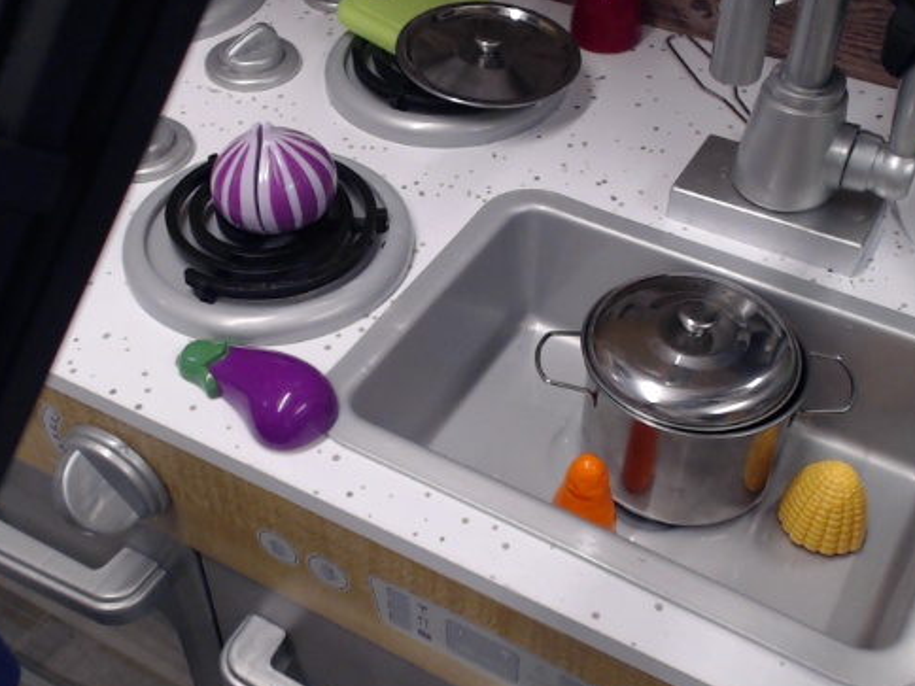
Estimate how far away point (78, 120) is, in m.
0.150
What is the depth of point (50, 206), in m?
0.154
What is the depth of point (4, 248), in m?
0.153
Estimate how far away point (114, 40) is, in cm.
14.7
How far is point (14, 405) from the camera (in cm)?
16.9
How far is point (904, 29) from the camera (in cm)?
45.8
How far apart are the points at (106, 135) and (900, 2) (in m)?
0.382
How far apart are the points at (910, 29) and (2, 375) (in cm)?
40.3
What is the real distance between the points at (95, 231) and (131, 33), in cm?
2.9
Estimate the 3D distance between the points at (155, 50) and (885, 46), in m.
0.397
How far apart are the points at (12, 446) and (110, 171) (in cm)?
4.6
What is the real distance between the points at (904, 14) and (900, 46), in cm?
2.0
